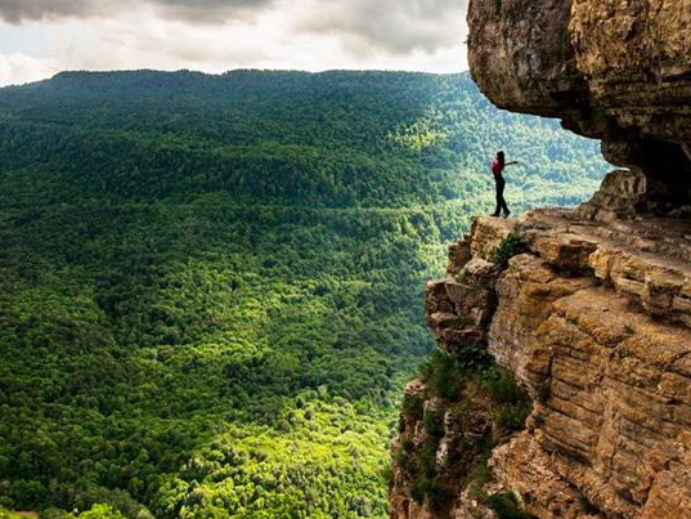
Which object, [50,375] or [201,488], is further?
[50,375]

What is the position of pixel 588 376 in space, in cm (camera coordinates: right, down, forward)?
(474, 228, 1264)

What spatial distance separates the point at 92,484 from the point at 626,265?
194 feet

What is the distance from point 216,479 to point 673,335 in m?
56.8

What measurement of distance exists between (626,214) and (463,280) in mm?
4860

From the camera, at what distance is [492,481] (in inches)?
554

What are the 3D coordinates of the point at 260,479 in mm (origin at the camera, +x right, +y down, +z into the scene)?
(-7985, 20618, 60073)

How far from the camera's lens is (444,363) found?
60.6ft

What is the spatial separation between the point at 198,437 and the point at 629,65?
64591 mm

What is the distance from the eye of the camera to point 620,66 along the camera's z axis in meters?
12.5

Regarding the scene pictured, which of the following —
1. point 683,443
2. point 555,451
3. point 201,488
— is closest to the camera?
point 683,443

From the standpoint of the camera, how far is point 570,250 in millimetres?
15300

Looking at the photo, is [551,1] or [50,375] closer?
[551,1]

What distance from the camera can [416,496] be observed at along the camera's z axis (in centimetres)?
1757

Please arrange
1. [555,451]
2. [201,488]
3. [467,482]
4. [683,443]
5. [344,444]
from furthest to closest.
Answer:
[344,444], [201,488], [467,482], [555,451], [683,443]

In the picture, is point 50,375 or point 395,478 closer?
point 395,478

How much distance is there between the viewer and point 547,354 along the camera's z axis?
13.5 m

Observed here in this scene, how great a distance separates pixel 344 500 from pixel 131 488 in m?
20.5

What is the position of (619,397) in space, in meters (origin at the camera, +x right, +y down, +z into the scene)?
(4.89, 2.46, 11.58)

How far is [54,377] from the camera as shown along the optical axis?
76019 mm

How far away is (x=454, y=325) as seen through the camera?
17993mm

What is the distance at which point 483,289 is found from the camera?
1748 cm

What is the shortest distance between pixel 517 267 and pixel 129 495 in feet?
180
